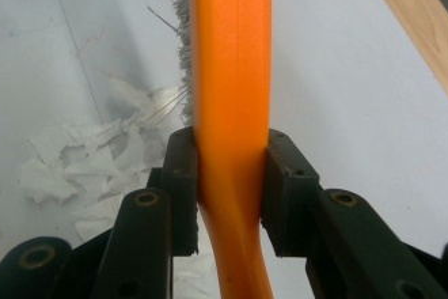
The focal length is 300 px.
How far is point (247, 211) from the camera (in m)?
0.091
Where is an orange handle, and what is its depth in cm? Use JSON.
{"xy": [230, 0], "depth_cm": 8.0}
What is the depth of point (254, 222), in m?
0.092
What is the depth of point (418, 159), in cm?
25.0
